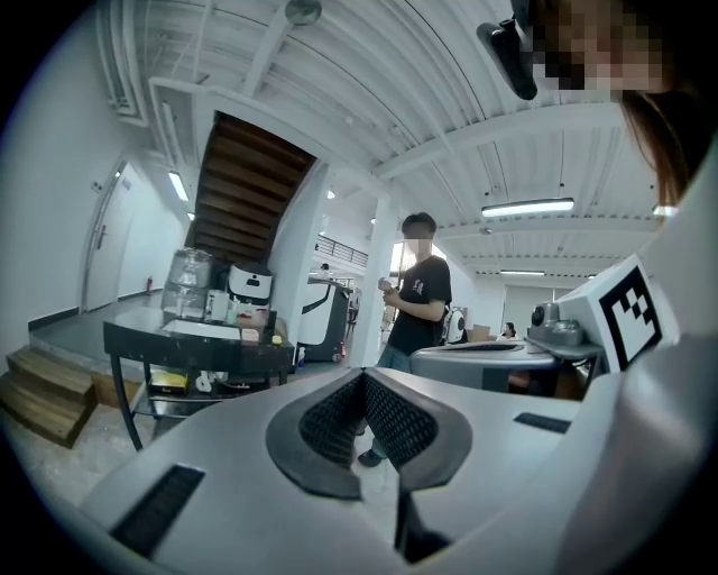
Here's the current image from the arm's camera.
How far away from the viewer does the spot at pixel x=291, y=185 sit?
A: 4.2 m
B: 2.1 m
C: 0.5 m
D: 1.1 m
B: 2.1 m
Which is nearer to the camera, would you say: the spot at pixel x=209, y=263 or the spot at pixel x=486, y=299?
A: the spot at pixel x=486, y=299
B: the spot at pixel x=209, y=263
B: the spot at pixel x=209, y=263
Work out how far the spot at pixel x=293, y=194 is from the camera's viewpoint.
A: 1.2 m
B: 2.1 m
B: 2.1 m
